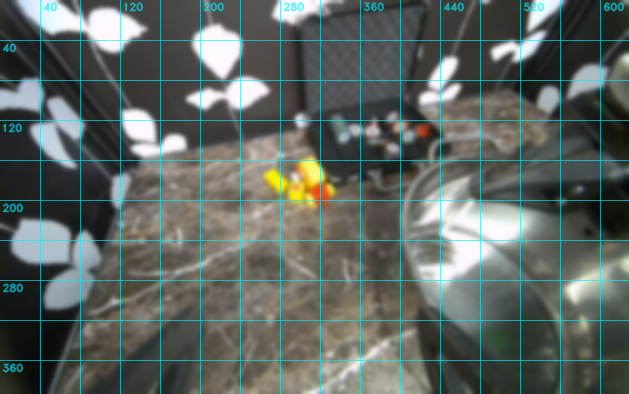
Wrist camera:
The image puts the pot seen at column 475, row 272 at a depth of 14 in.
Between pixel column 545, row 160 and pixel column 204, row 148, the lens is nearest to pixel column 545, row 160.
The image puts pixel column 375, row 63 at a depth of 21 in.
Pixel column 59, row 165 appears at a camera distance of 16 in.
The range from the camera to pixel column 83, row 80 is 18 in.
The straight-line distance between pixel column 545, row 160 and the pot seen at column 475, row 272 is 10 in.
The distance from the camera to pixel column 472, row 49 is 24 in.
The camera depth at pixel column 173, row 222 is 18 in.
